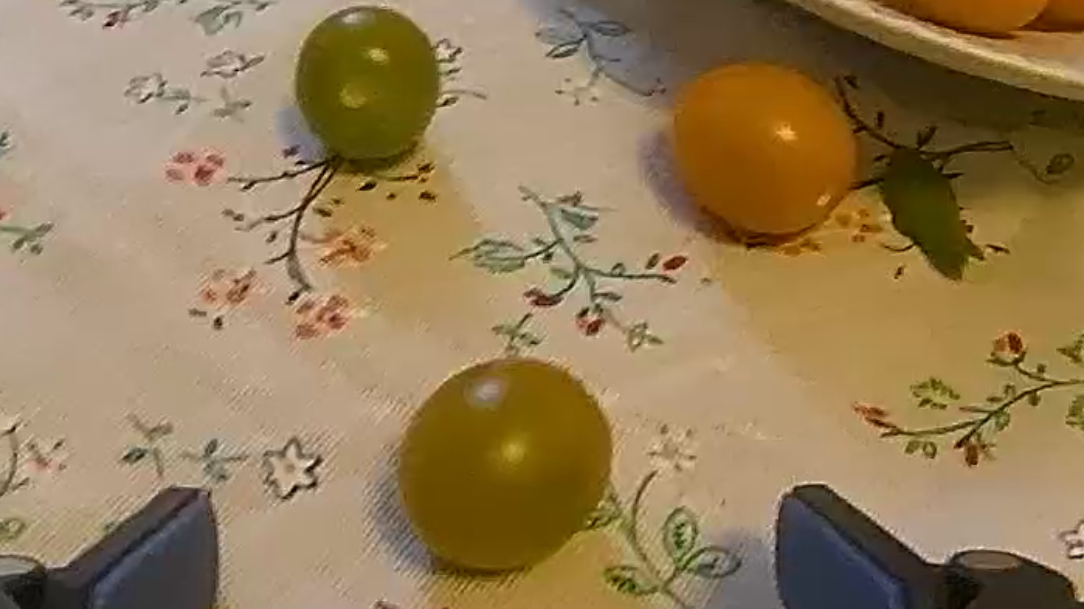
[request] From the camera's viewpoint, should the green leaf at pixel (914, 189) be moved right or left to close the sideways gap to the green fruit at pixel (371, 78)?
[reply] Left
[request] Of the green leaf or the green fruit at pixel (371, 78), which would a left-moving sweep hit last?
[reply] The green fruit
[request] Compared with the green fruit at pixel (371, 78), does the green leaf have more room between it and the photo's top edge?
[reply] Yes
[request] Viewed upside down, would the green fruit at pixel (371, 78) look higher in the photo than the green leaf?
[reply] No
